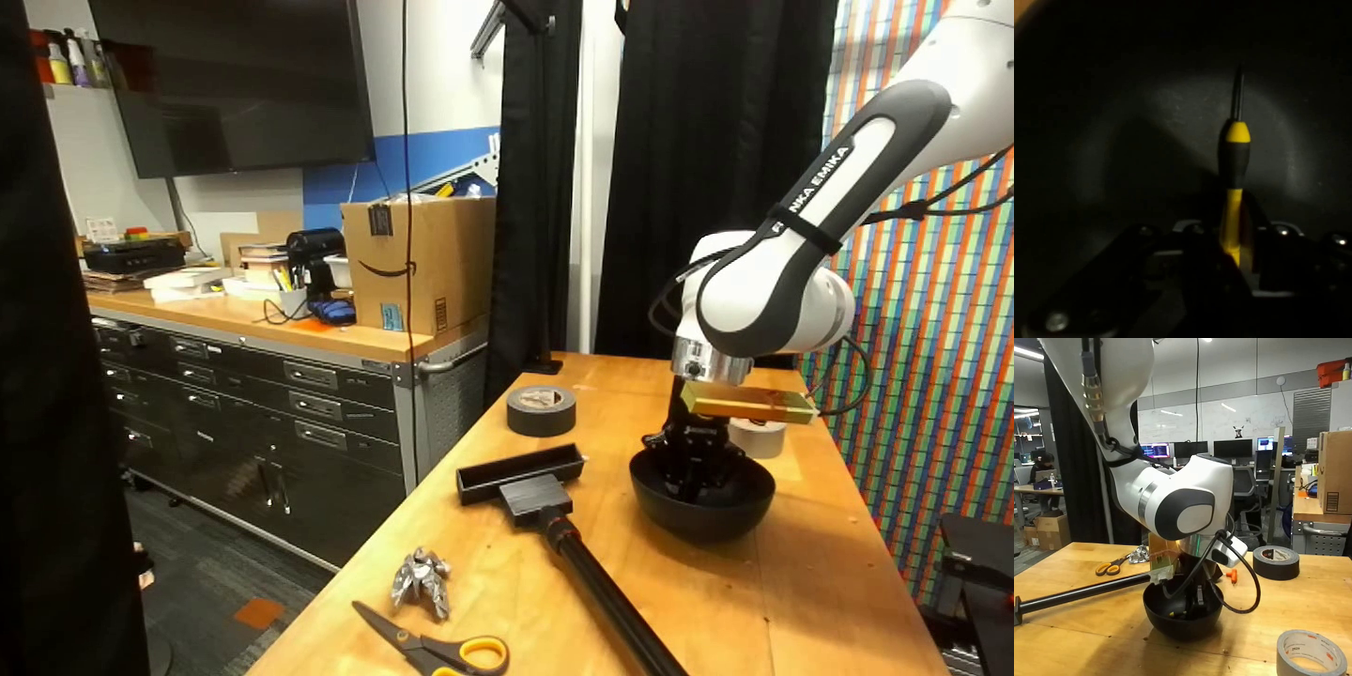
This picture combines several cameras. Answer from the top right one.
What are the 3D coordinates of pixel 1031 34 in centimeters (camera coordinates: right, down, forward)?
(-3.8, -3.4, 8.6)

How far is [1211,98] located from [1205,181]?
0.040 meters

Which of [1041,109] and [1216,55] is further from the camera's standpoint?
[1216,55]

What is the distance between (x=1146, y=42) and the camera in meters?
0.130

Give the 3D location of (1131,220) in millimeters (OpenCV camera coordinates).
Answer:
(-25, 24, 161)

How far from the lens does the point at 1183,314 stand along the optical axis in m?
0.160

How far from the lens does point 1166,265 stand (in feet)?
0.383

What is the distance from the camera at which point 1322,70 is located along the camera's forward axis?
0.488ft

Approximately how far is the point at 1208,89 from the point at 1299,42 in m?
0.041

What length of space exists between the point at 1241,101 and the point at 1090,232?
0.090m

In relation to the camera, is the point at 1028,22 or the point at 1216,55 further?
the point at 1216,55

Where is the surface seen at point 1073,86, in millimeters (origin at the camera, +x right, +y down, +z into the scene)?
(-38, -28, 116)

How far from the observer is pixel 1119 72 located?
132mm

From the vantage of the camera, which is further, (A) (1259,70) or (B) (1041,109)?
(A) (1259,70)

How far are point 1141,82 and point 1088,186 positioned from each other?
4.9cm

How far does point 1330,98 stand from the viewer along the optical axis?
155 millimetres

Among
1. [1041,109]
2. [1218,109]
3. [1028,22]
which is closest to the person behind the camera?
[1028,22]

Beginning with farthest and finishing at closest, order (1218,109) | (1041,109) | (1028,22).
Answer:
(1218,109), (1041,109), (1028,22)

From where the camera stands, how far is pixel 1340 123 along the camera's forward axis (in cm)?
16.0

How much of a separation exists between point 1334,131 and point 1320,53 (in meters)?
0.038

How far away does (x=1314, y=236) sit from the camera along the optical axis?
17.3 centimetres

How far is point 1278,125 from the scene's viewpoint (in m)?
0.167

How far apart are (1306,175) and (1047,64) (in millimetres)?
129
